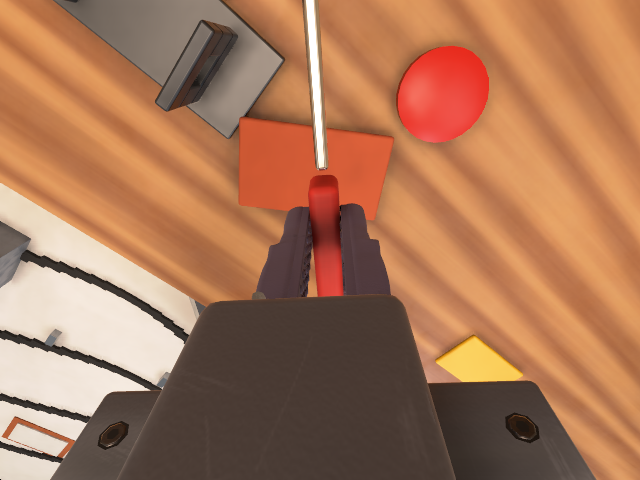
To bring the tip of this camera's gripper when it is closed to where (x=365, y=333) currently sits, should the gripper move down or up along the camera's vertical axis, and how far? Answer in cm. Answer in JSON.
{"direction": "down", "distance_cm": 2.2}

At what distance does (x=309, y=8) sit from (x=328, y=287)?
11.9 cm

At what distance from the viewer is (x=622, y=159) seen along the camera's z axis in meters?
0.290

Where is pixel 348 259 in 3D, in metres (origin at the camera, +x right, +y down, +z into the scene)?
(0.010, 0.007, 0.119)

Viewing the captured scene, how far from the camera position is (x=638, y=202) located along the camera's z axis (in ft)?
1.011

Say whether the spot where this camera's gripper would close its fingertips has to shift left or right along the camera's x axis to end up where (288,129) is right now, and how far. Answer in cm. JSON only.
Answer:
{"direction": "left", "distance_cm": 2.9}

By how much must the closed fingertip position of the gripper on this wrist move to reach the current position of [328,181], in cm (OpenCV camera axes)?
(0.1, -1.7, -1.6)

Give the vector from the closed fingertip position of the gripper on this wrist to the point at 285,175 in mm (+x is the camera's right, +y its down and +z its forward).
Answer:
(-34, -47, 125)

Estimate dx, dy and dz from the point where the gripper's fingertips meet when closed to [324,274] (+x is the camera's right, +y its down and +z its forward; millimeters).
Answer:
(-1, 27, -1)

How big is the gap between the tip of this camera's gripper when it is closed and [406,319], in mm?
124

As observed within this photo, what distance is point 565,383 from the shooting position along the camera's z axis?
42.9cm

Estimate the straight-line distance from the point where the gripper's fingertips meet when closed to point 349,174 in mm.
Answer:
136

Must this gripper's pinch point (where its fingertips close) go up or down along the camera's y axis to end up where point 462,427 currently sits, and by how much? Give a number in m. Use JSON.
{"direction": "down", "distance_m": 0.040}

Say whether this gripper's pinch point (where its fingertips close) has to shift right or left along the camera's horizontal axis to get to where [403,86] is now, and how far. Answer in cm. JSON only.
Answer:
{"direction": "right", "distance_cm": 6.1}

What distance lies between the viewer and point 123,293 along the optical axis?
4.126ft

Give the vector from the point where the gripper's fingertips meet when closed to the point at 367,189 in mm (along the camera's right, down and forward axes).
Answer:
(40, -36, 133)

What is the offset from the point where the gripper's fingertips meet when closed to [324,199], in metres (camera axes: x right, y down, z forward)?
(-0.001, -0.008, -0.021)

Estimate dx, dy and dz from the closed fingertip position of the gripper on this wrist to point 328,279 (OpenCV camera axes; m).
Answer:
(0.001, 0.030, 0.000)

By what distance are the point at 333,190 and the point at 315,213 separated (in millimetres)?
13
